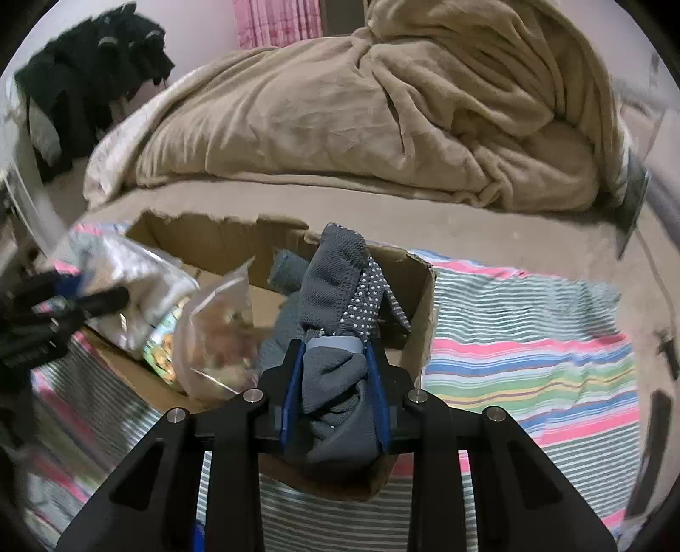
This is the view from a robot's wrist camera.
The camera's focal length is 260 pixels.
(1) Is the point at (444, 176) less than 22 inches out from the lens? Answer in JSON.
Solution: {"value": true}
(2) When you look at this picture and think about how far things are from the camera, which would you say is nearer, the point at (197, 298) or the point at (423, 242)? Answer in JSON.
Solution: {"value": "point at (197, 298)"}
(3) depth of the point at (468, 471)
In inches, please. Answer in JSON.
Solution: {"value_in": 4}
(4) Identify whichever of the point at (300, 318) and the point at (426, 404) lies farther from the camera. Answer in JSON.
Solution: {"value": "point at (300, 318)"}
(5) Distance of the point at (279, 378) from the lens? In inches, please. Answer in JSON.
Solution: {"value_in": 4}
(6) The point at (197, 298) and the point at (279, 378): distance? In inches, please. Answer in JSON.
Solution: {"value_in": 3}
